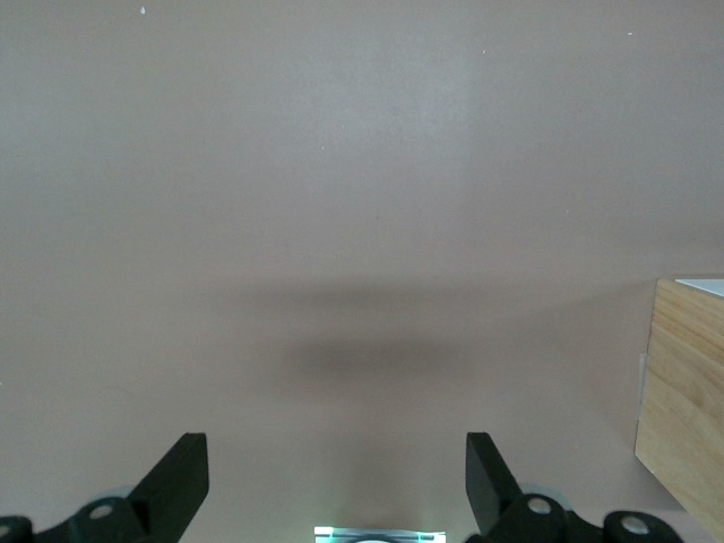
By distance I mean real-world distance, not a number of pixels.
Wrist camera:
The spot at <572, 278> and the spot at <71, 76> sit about 67.3 cm from each other.
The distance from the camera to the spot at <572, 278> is 56.4 cm.
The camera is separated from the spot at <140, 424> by 63.3 cm.
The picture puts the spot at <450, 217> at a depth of 55.2 cm.
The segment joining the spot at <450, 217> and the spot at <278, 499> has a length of 48.3 cm.
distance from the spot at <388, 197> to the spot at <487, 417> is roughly 33.5 cm
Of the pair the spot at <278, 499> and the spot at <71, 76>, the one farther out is the spot at <278, 499>.
